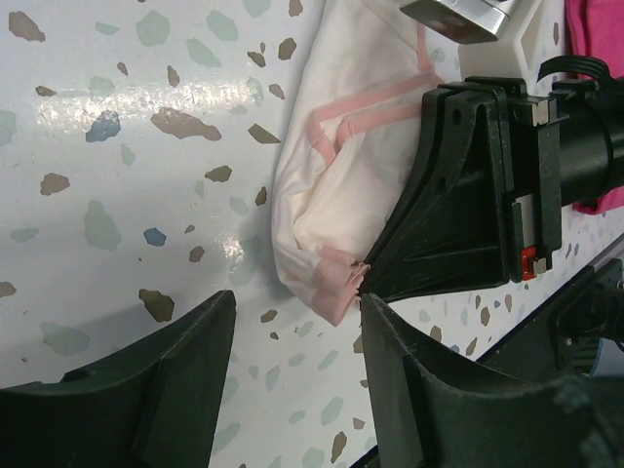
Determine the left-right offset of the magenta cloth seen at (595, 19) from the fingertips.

11.0 inches to the right

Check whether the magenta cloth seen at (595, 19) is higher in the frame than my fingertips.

Yes

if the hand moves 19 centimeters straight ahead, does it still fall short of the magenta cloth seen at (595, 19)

Yes

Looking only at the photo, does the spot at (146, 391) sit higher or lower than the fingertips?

Lower

